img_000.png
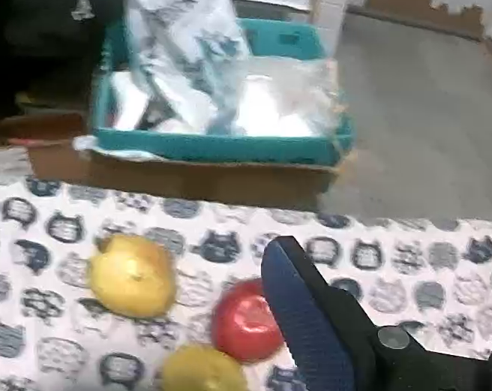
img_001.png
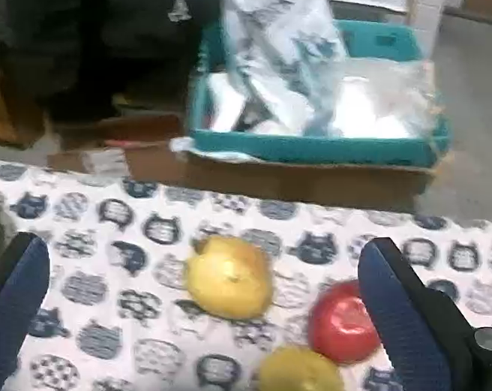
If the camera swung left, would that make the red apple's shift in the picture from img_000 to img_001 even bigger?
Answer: Yes.
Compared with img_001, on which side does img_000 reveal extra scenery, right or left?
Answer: Right.
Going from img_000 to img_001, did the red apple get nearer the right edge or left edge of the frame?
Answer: Right edge.
